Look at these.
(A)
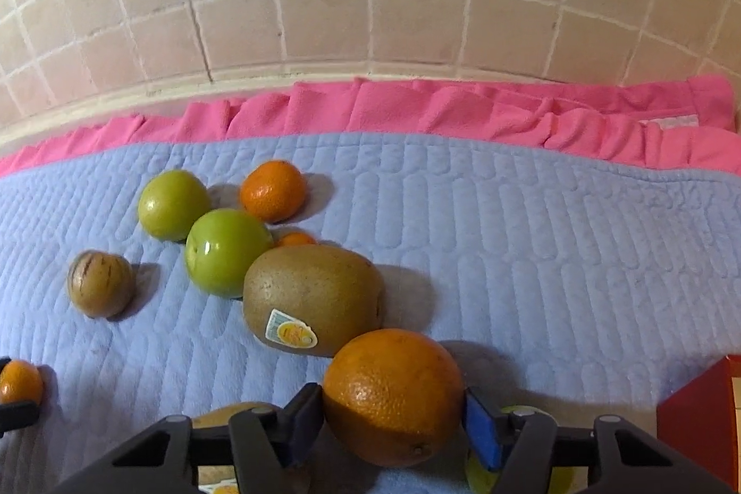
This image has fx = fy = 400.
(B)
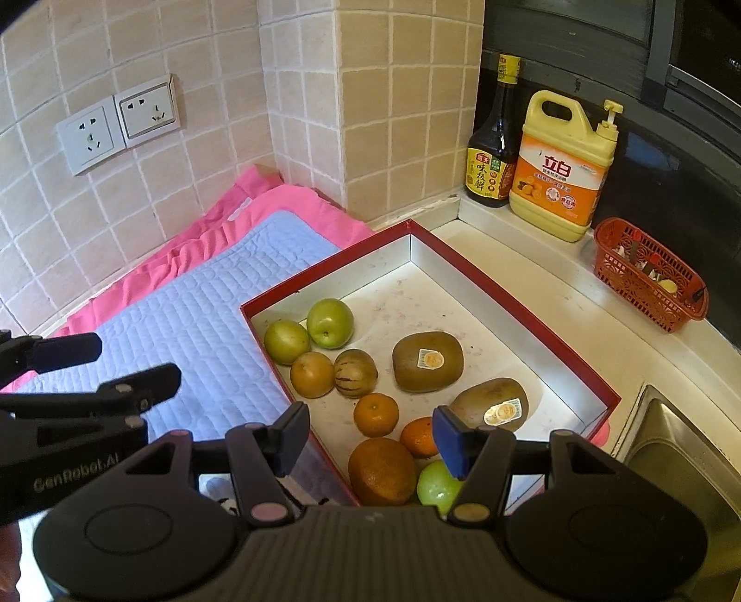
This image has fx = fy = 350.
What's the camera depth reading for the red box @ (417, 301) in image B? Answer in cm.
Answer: 40.2
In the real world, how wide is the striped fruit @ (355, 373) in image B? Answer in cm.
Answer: 4.1
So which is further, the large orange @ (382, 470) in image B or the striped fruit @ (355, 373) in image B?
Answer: striped fruit
